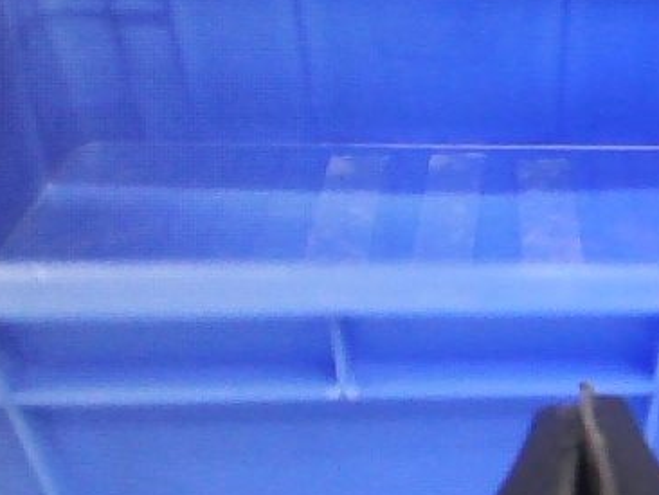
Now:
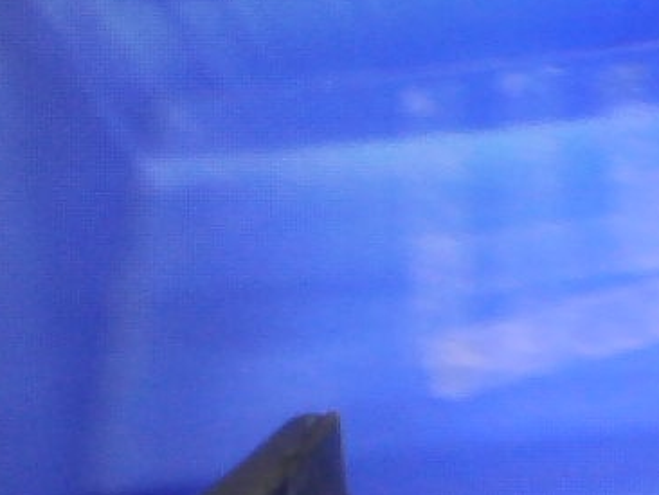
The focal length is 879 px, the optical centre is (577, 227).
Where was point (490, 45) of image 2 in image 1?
[422, 123]
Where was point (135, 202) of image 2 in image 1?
[22, 208]
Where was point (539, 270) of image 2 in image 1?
hidden
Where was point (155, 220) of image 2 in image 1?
[37, 230]
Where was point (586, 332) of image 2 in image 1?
hidden
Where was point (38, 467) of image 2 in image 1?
out of view
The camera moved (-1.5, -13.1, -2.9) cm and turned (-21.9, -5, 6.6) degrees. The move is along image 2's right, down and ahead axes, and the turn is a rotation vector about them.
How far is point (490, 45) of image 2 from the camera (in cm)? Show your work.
Same point in image 1: (422, 123)
Lens distortion: small
Without the rotation = (422, 123) rotated by (21.9, 5, -6.6) degrees = (453, -231)
Disparity in y = -231 − 45 = -276 px
Pixels from centre = -231 − 227 = -458 px
Depth = (focal length × move down − pixels from centre × move ahead) / disparity = (879 × (-13.1) − (-458) × (-2.9)) / (-276) = (-11514.9 − 1328.2) / (-276) = -12843.1 / (-276) = 46.5 cm
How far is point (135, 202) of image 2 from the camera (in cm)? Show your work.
Same point in image 1: (22, 208)
Lens distortion: small
Without the rotation = (22, 208) rotated by (21.9, 5, -6.6) degrees = (72, -73)
Disparity in y = -73 − 202 = -275 px
Pixels from centre = -73 − 227 = -300 px
Depth = (focal length × move down − pixels from centre × move ahead) / disparity = (879 × (-13.1) − (-300) × (-2.9)) / (-275) = (-11514.9 − 870) / (-275) = -12384.9 / (-275) = 45.0 cm
